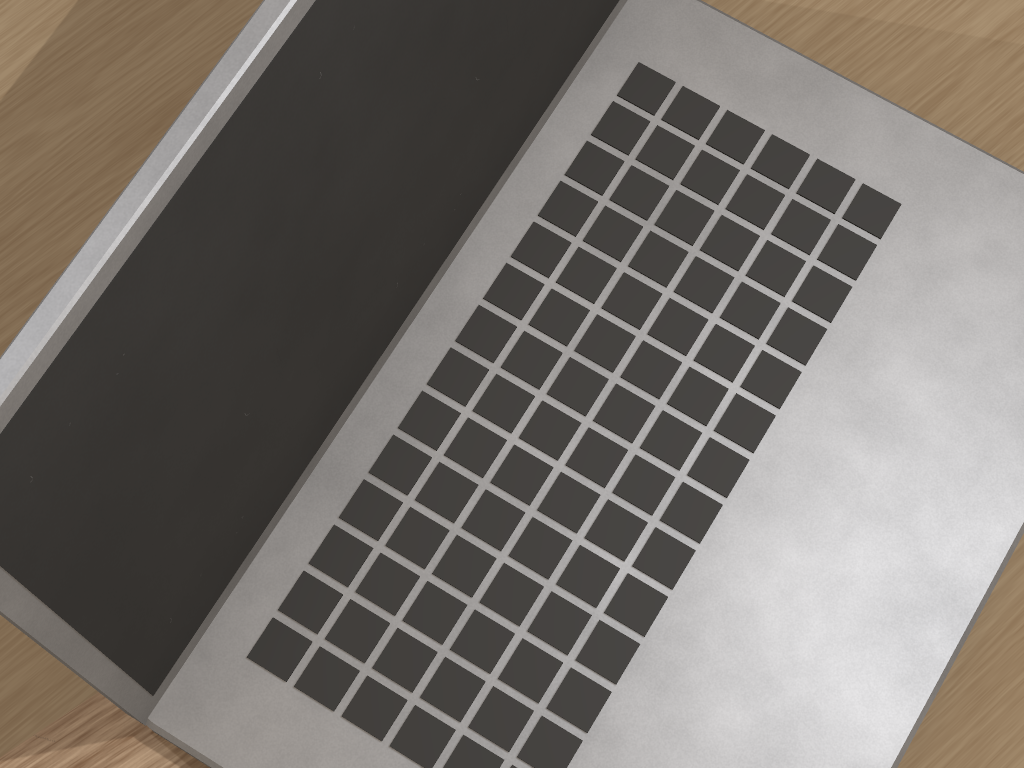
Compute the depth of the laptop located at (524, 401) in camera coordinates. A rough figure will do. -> 68 cm
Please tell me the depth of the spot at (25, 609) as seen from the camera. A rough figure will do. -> 53 cm
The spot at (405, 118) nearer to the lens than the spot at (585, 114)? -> yes
